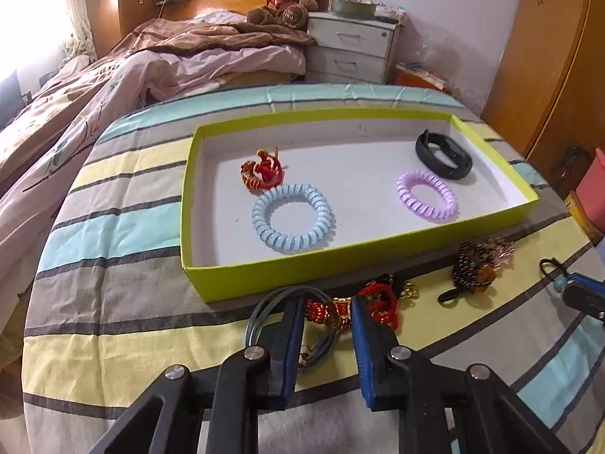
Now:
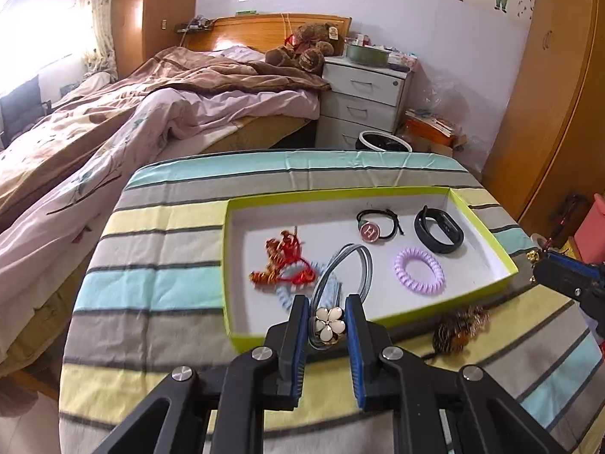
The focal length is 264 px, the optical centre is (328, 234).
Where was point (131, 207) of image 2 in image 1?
[99, 159]
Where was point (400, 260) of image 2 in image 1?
[404, 182]
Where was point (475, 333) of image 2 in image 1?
[500, 267]
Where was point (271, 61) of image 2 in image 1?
[253, 20]
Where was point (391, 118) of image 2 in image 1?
[381, 70]
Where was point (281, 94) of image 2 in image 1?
[264, 49]
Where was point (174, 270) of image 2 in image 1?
[136, 211]
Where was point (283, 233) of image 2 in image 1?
[261, 153]
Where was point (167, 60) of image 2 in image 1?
[146, 32]
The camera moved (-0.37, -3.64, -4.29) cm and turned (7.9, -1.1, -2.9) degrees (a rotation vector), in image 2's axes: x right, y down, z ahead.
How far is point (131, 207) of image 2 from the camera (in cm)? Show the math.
Match in image 1: (99, 159)
Lens distortion: too large to triangulate
Depth by eye ≈ 27.0 cm
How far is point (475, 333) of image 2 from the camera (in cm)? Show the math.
Match in image 1: (500, 267)
Lens distortion: too large to triangulate
Depth by eye ≈ 20.4 cm
